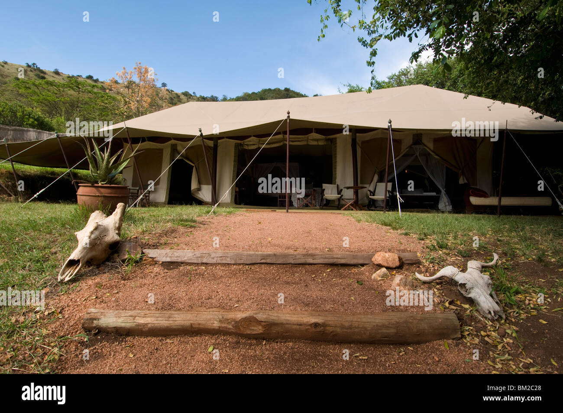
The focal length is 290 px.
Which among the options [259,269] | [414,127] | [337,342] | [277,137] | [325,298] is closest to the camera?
[337,342]

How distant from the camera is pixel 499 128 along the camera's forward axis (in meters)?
6.16

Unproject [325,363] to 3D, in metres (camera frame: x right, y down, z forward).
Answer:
(0.29, 1.04, 1.88)

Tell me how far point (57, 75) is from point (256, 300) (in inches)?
2115

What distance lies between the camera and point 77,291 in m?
2.49

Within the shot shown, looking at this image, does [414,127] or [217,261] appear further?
[414,127]

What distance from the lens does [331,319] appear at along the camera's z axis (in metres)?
2.08

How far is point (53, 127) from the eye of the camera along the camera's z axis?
21031 mm

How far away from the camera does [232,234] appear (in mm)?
3973

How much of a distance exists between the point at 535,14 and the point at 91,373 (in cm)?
615

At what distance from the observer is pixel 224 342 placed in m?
2.04

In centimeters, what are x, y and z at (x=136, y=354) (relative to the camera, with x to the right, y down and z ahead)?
(-99, 101, 195)

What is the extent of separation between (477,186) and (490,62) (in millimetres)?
4452

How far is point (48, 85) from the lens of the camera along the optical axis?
71.9 ft

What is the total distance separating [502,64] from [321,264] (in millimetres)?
4577

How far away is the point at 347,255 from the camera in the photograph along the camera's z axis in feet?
9.85

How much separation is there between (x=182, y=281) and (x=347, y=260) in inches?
65.1

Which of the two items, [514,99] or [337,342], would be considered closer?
[337,342]

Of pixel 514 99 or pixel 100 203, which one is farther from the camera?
pixel 514 99

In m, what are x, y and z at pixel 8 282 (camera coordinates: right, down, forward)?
(-2.39, 0.66, 2.49)

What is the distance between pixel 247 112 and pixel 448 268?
8189 mm

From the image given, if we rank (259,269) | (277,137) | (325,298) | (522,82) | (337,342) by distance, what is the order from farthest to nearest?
(277,137)
(522,82)
(259,269)
(325,298)
(337,342)
